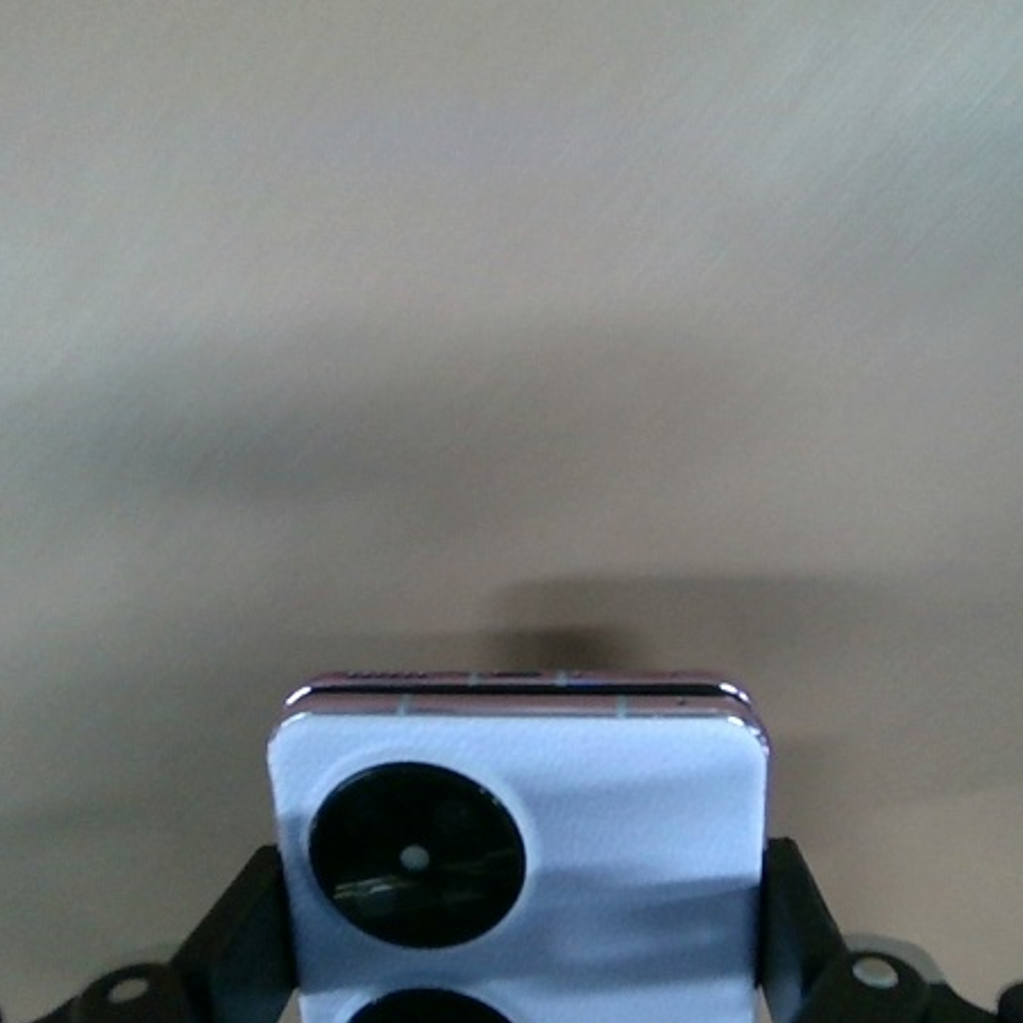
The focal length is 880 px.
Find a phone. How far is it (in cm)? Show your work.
Position in the image: (522, 851)
Opposite edges: (286, 880), (758, 880)
Apparent size = 758 - 286 = 472 px
Actual size ≈ 7.4 cm
Distance from the camera = focal length × actual size / apparent size = 880 × 7.4 / 472 = 13.8 cm
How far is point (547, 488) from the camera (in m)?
0.17
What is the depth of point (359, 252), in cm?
15.8
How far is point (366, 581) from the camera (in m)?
0.18
